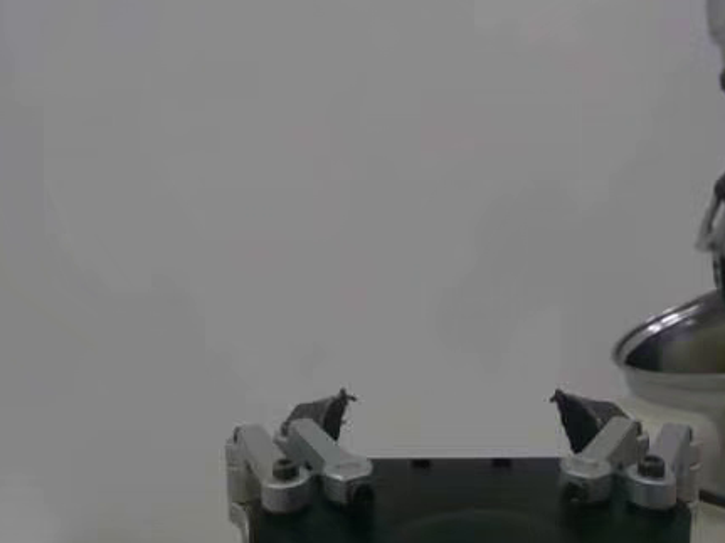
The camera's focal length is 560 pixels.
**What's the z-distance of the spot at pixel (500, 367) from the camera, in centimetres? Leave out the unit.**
62.4

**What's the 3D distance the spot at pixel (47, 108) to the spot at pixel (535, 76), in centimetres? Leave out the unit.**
54.6

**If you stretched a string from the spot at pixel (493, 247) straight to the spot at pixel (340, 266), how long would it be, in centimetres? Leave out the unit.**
17.6

